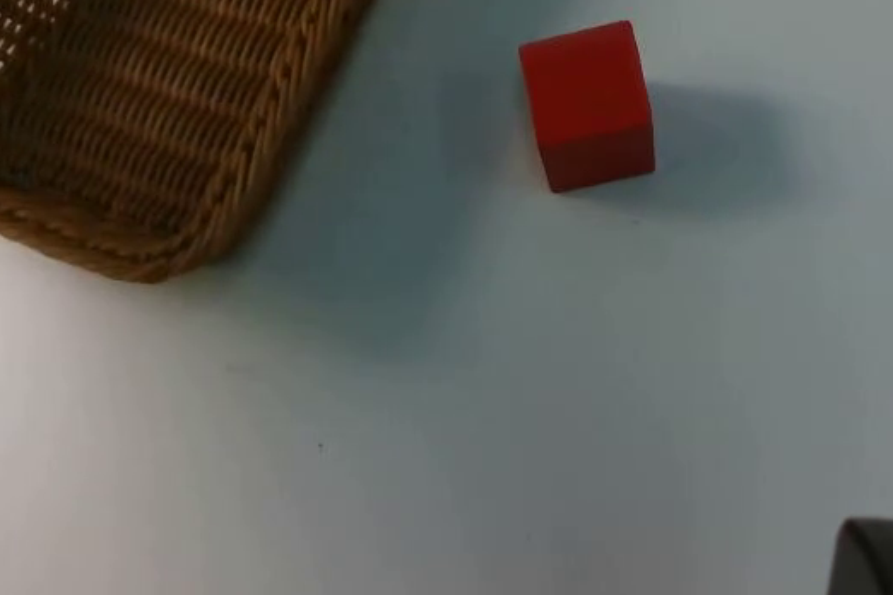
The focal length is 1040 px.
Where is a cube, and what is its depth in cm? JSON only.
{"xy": [584, 76], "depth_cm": 43.1}
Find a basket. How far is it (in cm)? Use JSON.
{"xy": [161, 16], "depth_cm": 52.4}
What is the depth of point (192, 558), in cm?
44.4
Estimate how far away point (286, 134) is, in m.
0.494
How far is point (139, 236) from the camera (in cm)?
46.2
